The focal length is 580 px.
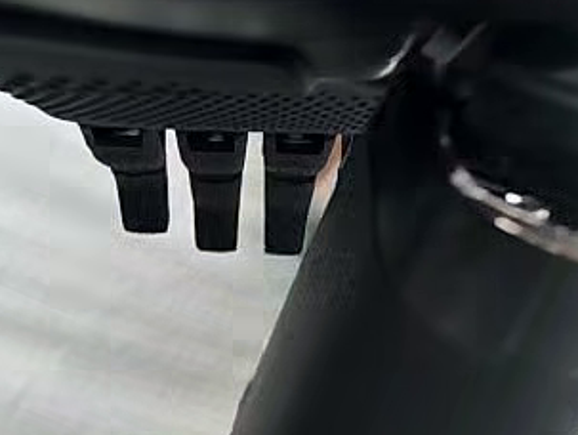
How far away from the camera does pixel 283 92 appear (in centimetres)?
7.1

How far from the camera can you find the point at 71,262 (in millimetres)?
667

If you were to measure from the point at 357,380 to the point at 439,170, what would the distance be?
0.02 meters

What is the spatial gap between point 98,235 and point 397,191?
0.70m

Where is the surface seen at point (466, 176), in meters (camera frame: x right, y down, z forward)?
(0.016, -0.004, 0.054)

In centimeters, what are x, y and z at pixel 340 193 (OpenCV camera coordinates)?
(0.6, -0.3, 6.5)

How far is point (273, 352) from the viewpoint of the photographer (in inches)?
2.86

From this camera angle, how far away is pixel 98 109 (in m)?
0.08

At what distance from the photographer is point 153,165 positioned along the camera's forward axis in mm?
159

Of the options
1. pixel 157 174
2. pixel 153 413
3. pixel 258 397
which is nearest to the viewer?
pixel 258 397

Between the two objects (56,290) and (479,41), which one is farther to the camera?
(56,290)

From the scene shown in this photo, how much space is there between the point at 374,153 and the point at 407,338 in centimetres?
1.9

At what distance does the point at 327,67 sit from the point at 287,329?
3.1cm

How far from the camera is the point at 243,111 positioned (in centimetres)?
8.3

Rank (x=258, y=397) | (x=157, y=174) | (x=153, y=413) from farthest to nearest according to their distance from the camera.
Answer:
(x=153, y=413) > (x=157, y=174) > (x=258, y=397)

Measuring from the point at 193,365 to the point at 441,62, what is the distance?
65.1 centimetres

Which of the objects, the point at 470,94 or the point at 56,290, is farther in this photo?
the point at 56,290

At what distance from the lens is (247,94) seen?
0.242 ft

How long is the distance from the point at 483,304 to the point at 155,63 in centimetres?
4.1

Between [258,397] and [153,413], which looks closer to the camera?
[258,397]

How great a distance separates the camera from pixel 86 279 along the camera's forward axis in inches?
26.05

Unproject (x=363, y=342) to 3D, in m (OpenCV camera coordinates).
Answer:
(0.008, 0.013, 0.059)

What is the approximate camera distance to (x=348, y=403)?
60 millimetres
